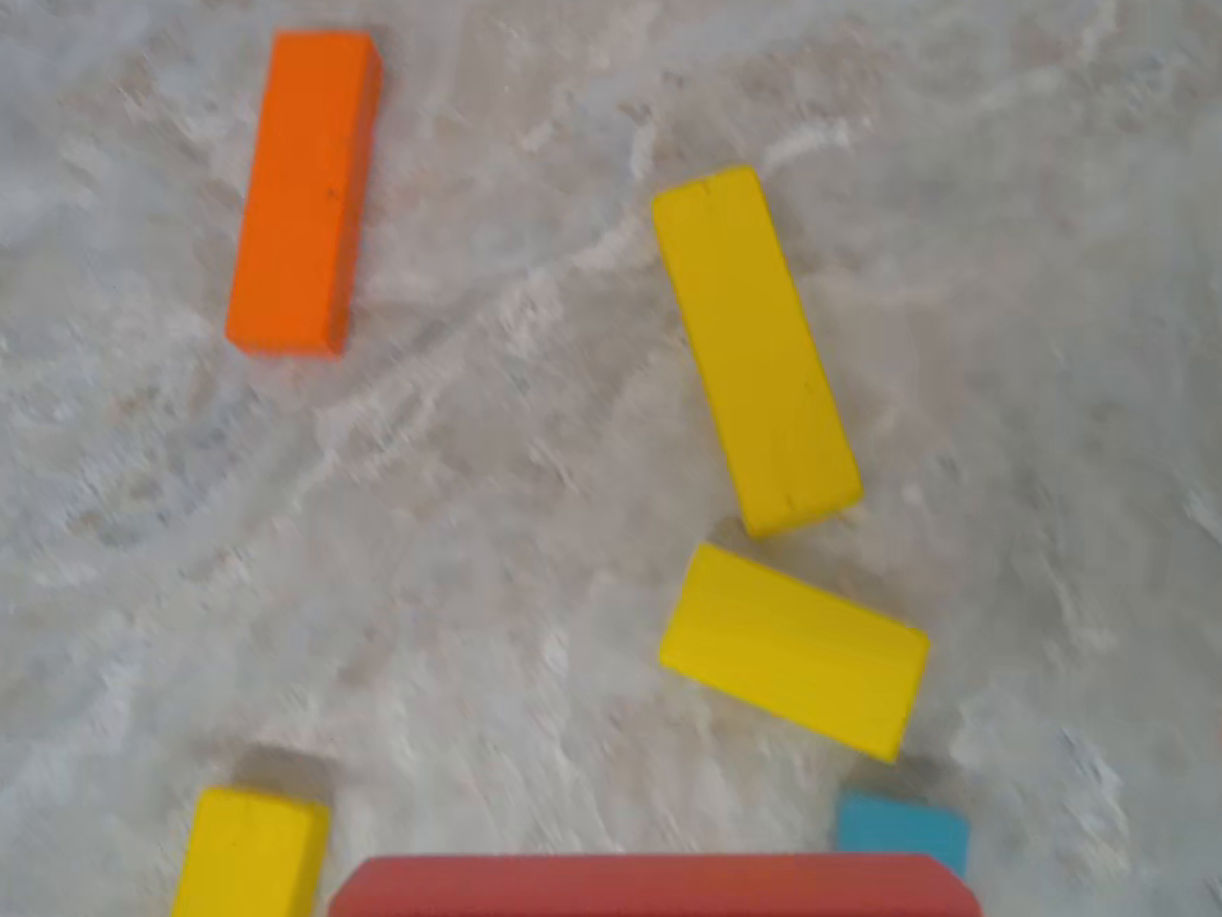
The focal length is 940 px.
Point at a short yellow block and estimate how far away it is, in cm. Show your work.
Position in the image: (780, 644)
Edge pixels: (678, 603), (913, 700)
Apparent size = √((913 - 678)² + (700 - 603)²) = 254 px
Physical size ≈ 6.2 cm
Depth = focal length · physical size / apparent size = 940 · 6.2 / 254 = 22.9 cm
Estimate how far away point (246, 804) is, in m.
0.23
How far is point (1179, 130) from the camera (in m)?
0.27
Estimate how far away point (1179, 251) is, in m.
0.27
